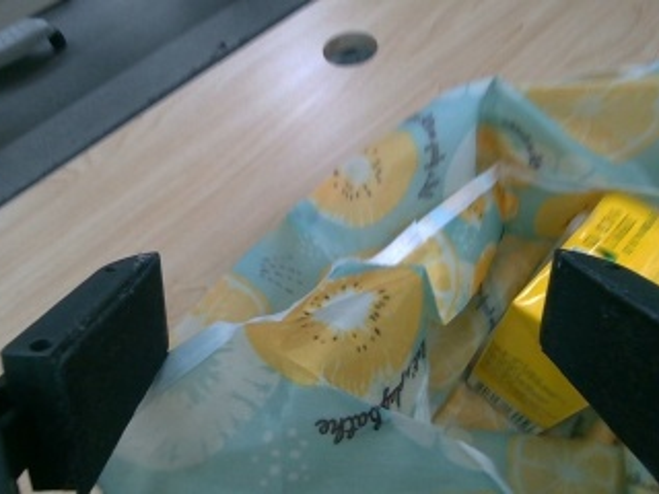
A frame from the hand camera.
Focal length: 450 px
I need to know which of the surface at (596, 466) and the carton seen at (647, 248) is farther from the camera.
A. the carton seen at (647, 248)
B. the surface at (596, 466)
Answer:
B
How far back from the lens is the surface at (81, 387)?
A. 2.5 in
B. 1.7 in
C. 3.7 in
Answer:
A
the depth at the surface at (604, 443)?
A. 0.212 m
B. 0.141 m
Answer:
A
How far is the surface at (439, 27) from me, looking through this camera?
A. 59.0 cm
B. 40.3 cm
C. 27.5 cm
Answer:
B
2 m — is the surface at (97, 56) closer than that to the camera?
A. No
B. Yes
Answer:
B
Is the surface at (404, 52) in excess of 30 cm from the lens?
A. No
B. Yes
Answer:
B
